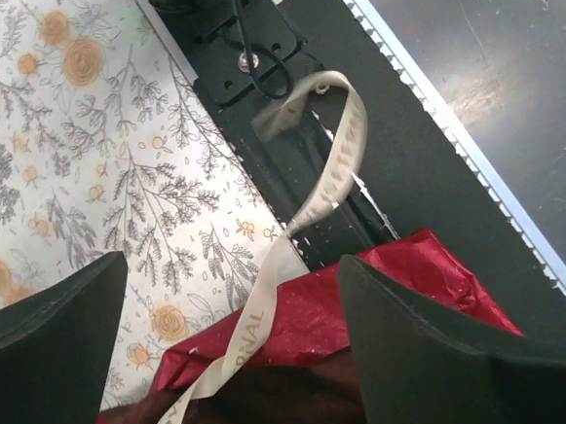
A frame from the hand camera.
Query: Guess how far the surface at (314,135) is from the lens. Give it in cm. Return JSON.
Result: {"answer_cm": 28.4}
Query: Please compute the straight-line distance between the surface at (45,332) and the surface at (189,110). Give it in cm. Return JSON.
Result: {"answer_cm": 24.4}
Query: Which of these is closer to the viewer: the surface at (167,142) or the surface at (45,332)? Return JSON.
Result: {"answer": "surface at (45,332)"}
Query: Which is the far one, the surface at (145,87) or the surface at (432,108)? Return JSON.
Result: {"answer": "surface at (145,87)"}
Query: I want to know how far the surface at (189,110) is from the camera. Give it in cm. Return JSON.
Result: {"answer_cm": 30.4}
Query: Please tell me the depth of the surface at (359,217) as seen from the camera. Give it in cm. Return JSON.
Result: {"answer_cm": 28.1}
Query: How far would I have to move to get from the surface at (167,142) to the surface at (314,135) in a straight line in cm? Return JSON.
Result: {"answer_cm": 11.1}
